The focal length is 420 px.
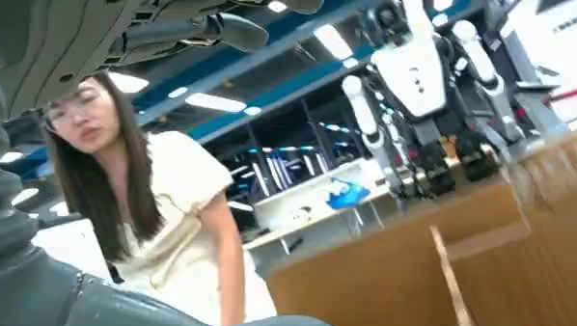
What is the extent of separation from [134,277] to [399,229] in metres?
0.777

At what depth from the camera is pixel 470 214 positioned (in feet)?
0.632

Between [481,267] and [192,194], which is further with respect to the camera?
[192,194]

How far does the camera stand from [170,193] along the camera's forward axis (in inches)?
33.21

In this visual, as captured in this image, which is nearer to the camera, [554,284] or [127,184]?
[554,284]

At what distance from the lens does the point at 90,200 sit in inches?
34.14

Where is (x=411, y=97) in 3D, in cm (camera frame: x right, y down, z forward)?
(50.6, -26.8, 166.5)

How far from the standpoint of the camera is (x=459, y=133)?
5.488 ft

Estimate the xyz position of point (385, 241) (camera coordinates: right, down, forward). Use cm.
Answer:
(4.9, 3.9, 20.5)

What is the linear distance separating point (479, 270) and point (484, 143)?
1653 mm

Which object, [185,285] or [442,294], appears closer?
[442,294]

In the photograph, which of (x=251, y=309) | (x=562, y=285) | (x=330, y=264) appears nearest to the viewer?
(x=562, y=285)

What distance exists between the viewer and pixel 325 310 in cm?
21.6

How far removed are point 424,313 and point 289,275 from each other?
0.071 metres

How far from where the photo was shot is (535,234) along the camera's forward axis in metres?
0.162

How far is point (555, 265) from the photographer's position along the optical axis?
0.161 meters

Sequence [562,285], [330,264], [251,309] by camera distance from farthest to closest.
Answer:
[251,309], [330,264], [562,285]

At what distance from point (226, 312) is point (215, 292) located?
0.048 meters

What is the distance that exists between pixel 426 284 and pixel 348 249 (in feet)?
0.138

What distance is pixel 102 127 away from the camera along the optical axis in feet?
2.598

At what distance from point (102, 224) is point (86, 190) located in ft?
0.252

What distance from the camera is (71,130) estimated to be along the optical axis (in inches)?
30.87

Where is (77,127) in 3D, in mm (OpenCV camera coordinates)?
(-386, -65, 780)
